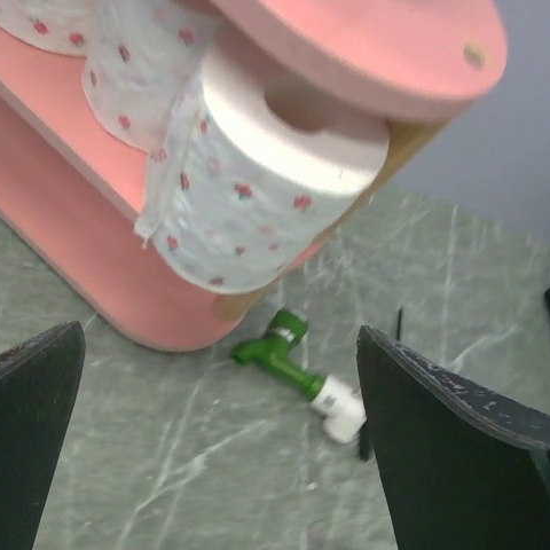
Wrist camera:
Prompt: Using the plain white paper roll at (49, 23) as the origin, is the wooden post at (410, 134) up or down along the image's vertical axis?
Response: Down.

Prompt: Along the image's horizontal axis, which side of the wooden post at (410, 134) do the jaws fall on?
Response: Left.

Prompt: Is the plain white paper roll at (49, 23) placed to the right of the hand?
Response: No.

Prompt: Is 100 millimeters of forward travel enough to carry the fingertips beyond the point where they line up with the plain white paper roll at (49, 23)?
Response: No.

